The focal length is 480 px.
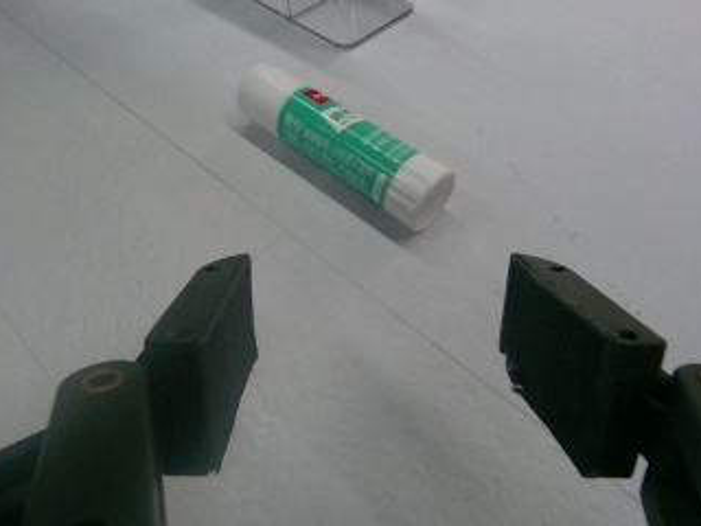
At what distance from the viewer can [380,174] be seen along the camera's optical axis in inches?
6.72

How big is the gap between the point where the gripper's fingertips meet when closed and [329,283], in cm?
6.0

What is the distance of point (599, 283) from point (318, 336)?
0.102 meters

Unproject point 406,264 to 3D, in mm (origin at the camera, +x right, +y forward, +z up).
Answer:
(20, 176, 0)

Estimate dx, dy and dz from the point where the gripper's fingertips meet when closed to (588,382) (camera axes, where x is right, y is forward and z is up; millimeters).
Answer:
(30, -40, -12)

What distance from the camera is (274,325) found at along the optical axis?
16.2cm

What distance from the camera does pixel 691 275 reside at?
17.5 cm

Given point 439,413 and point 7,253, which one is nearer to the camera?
point 439,413

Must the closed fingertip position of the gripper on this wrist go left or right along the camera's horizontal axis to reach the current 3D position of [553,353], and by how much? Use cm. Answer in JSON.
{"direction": "right", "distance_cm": 2.9}

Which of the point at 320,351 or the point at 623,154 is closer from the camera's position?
the point at 320,351

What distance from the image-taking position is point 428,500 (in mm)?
134

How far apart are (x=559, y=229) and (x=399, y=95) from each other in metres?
0.098

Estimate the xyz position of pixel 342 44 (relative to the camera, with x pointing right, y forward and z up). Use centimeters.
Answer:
(-0.4, 24.8, 11.4)

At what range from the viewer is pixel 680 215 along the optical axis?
0.189 metres

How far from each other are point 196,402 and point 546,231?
0.154 meters

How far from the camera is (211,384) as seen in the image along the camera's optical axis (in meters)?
0.073

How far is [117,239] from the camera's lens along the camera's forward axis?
18.1 centimetres

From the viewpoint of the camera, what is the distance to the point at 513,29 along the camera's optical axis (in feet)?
0.844

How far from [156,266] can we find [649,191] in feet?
0.646

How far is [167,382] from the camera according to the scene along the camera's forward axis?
70 mm

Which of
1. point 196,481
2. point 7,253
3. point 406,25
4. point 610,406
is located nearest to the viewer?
point 610,406

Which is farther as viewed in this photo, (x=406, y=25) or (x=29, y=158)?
(x=406, y=25)

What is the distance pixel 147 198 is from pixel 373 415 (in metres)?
0.125

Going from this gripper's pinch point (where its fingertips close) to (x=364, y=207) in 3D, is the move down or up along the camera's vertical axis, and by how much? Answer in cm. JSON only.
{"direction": "up", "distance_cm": 2.9}

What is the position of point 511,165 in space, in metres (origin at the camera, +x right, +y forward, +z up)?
(0.068, 0.203, 0.041)

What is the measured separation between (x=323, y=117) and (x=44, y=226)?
11.8 centimetres

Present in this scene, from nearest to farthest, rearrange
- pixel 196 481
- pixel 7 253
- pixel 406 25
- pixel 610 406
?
pixel 610 406, pixel 196 481, pixel 7 253, pixel 406 25
